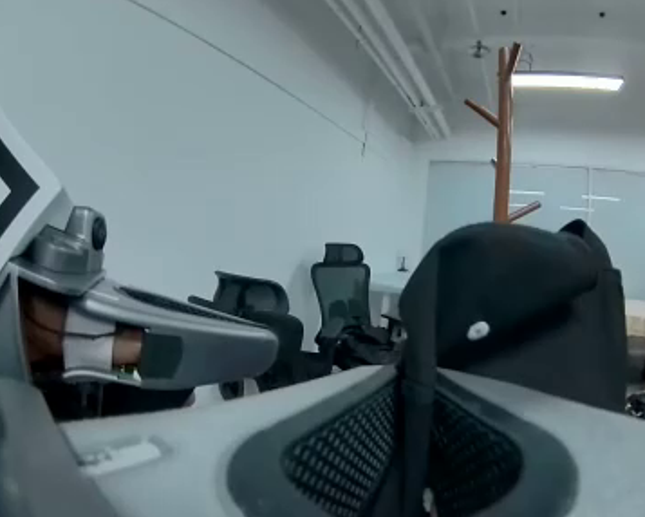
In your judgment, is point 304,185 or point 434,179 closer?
point 304,185

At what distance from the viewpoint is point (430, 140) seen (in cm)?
345.7

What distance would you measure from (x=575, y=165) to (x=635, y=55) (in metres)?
1.571

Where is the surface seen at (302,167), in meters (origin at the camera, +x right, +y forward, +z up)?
(-0.166, 2.000, 0.666)

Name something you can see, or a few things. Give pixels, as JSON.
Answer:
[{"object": "cap", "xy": [526, 308]}]

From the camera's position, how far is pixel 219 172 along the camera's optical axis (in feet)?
4.967

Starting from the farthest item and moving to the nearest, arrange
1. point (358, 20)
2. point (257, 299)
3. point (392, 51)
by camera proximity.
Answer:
point (392, 51)
point (358, 20)
point (257, 299)

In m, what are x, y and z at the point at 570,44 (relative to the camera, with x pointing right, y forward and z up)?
(2.461, 1.568, 2.332)

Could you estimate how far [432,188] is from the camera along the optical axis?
3.495 m

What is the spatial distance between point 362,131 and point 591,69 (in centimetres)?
302.3

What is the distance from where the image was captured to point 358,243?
2756 millimetres

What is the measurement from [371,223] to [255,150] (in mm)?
1579

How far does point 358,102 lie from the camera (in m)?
2.370

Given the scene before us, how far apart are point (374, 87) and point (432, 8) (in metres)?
1.109

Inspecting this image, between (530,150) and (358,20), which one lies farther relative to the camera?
(530,150)

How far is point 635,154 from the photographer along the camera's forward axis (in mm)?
1752

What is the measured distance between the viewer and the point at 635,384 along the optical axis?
138.1 centimetres

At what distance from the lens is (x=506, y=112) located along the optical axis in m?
0.434
